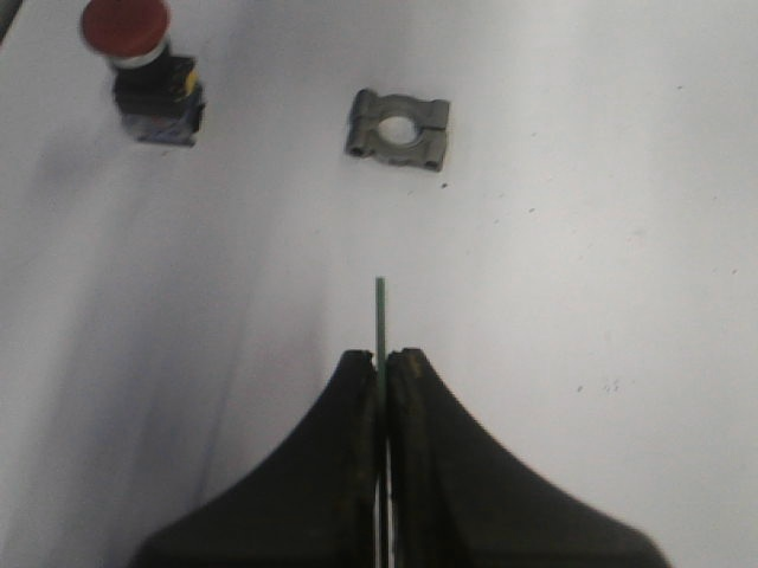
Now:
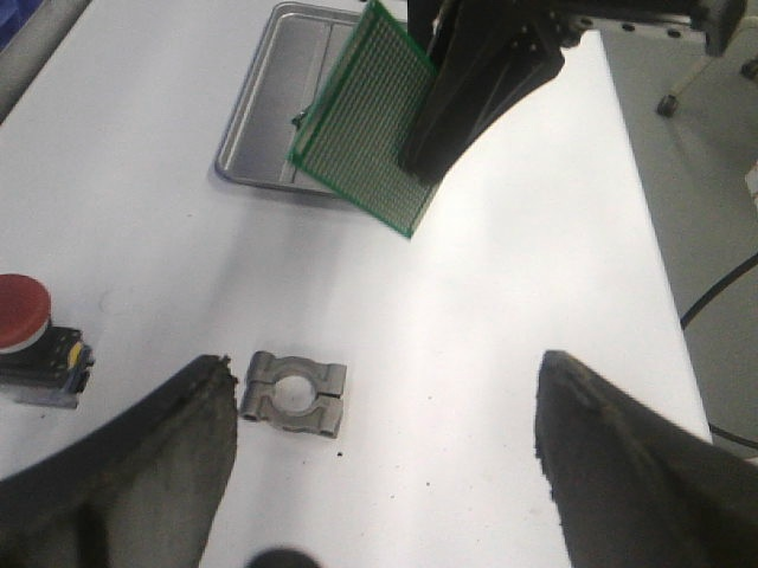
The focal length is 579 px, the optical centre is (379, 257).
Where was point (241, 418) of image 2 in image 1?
[347, 154]
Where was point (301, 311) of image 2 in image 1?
[399, 56]
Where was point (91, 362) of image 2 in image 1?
[203, 104]
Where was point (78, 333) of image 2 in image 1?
[192, 61]
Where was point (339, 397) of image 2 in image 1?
[443, 130]
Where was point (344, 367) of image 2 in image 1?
[447, 103]
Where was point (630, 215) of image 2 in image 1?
out of view
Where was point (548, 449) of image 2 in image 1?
on the gripper
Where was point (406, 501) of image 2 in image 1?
[511, 224]
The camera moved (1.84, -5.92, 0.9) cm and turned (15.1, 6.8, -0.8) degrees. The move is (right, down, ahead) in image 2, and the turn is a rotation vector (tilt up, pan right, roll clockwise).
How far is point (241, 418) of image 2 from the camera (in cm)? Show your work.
In image 1: (347, 154)
Lens distortion: small
Without the rotation = (347, 154) rotated by (-15.1, -6.8, 0.8) degrees = (278, 307)
Disparity in y = 307 - 418 = -111 px
Pixels from centre = 307 - 257 = 50 px
Depth = (focal length * move down - pixels from centre * move ahead) / disparity = (579 * (-5.92) - 50 * 0.9) / (-111) = (-3427.68 - 45) / (-111) = -3472.68 / (-111) = 31.3 cm
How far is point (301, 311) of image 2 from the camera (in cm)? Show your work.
In image 1: (399, 56)
Lens distortion: small
Without the rotation = (399, 56) rotated by (-15.1, -6.8, 0.8) degrees = (332, 216)
Disparity in y = 216 - 311 = -95 px
Pixels from centre = 216 - 257 = -41 px
Depth = (focal length * move down - pixels from centre * move ahead) / disparity = (579 * (-5.92) - (-41) * 0.9) / (-95) = (-3427.68 - (-36.9)) / (-95) = -3390.78 / (-95) = 35.7 cm
